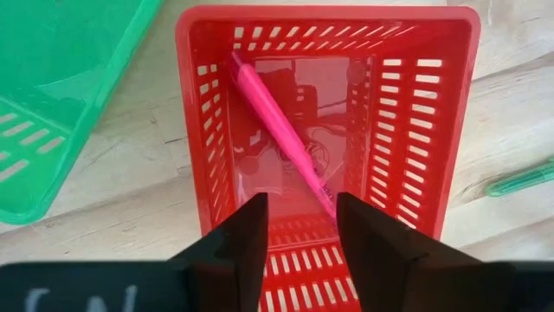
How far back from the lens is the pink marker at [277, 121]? About 14.5 cm.
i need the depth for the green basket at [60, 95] About 13.7 cm.
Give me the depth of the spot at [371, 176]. About 17.8 cm.
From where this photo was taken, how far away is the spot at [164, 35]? About 13.8 cm.
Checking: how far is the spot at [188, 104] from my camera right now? About 9.5 cm.
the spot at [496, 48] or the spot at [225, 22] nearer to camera The spot at [225, 22].
